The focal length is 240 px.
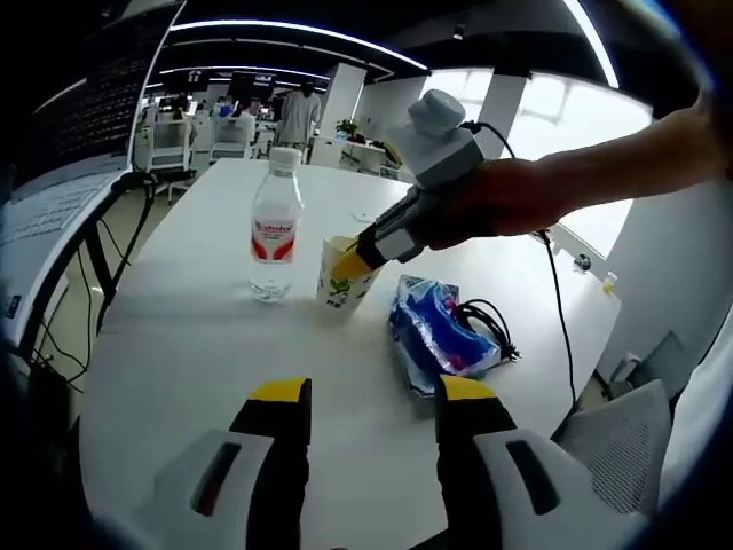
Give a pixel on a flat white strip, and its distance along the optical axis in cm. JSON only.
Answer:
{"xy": [363, 218], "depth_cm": 59.3}

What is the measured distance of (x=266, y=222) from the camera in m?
0.21

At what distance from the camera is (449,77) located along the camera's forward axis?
313.6cm

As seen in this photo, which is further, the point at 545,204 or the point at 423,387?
the point at 423,387

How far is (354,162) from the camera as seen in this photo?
13.092 ft

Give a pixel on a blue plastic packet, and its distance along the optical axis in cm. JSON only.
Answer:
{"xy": [436, 327], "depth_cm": 28.3}

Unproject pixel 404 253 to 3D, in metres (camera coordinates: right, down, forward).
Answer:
(0.026, -0.016, 0.200)

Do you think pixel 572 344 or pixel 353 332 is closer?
pixel 353 332

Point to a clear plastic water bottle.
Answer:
(276, 235)

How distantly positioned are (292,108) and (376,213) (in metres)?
2.32

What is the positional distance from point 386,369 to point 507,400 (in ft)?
0.55

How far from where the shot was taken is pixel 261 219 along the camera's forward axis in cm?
21.1

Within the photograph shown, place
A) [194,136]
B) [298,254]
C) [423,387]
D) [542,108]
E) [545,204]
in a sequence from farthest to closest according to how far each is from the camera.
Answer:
[542,108], [194,136], [298,254], [423,387], [545,204]

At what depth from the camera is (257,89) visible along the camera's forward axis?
2.17 m

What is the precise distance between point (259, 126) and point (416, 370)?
11.383ft

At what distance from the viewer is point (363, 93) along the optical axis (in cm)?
537.8

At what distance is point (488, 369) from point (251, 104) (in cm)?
312.7

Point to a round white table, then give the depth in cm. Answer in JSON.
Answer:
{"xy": [195, 345], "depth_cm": 18.9}

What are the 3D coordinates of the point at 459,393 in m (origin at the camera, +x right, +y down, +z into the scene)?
(0.036, 0.050, 0.086)

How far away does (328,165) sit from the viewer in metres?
3.07

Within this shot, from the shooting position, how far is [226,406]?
156 mm
